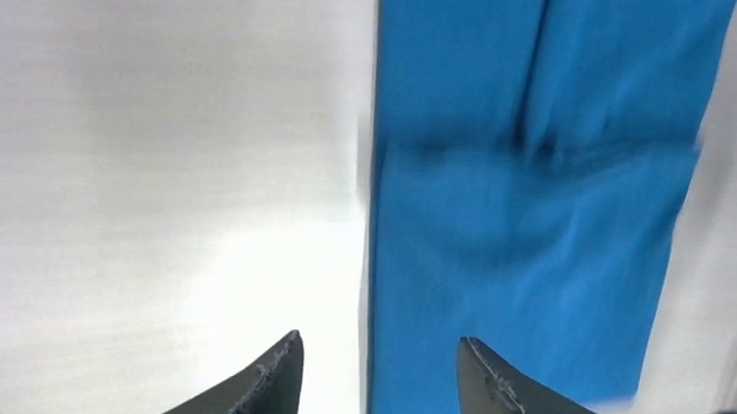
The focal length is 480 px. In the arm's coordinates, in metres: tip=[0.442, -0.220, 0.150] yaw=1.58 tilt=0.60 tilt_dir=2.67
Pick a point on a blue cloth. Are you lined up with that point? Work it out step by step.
Blue cloth: pixel (542, 106)
Where the gripper would land if it went straight down: (312, 233)
Error right in the image ≈ 0.132 m
Error up in the image ≈ 0.068 m
Image right, in the arm's axes = (cos(yaw), sin(yaw)) = (cos(1.58), sin(1.58)) = (-0.009, 1.000)
Image up, in the arm's axes = (-sin(yaw), cos(yaw)) = (-1.000, -0.009)
Move = error right · image right + error up · image up = 0.132 · (-0.009, 1.000) + 0.068 · (-1.000, -0.009) = (-0.069, 0.131) m
Target = tip + move = (0.442, -0.220) + (-0.069, 0.131) = (0.373, -0.089) m
Length of the move = √((-0.069)² + 0.131²) = 0.148 m
Lined up (within 0.02 m)? 0.148 ≥ 0.02, so no
